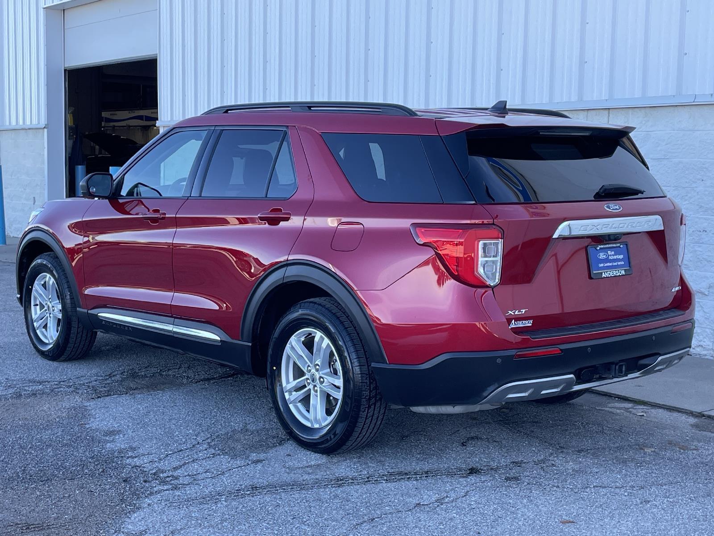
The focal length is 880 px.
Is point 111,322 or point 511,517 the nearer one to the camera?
point 511,517

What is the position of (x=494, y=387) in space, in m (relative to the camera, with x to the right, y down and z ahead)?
(0.61, 0.53, 3.94)

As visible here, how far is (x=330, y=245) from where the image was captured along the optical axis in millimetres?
4316

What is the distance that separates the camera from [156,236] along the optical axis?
5434 mm

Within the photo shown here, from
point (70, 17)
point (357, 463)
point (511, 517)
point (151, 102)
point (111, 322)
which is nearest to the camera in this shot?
point (511, 517)

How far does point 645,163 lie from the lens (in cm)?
478

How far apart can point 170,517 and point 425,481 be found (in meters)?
1.21

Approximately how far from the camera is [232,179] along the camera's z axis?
5.08 meters

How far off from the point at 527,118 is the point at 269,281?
157cm

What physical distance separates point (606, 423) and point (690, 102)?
303cm

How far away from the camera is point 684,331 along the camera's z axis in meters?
4.56

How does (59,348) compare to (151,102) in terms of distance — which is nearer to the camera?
(59,348)

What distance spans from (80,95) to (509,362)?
20.8 metres

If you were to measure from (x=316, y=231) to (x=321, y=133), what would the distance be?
1.86 ft

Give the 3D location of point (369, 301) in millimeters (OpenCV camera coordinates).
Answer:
(59, 155, 4113)

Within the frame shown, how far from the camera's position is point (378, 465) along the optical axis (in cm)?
442

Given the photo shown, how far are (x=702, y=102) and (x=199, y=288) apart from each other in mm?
4233

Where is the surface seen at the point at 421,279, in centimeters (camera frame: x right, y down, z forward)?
(29, 5, 396)

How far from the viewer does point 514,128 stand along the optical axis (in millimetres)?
4156

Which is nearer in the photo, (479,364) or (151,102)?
(479,364)

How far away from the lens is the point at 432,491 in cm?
406

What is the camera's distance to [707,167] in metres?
6.98

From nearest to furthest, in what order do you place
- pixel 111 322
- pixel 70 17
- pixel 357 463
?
1. pixel 357 463
2. pixel 111 322
3. pixel 70 17
